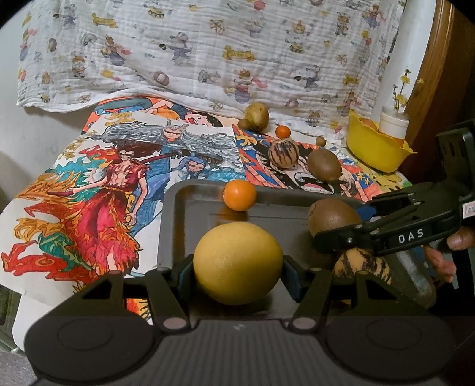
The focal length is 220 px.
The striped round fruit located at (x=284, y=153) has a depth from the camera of 32 centimetres.
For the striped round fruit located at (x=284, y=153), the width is 5 centimetres.
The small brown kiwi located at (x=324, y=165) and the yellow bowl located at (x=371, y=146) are 23 centimetres apart.
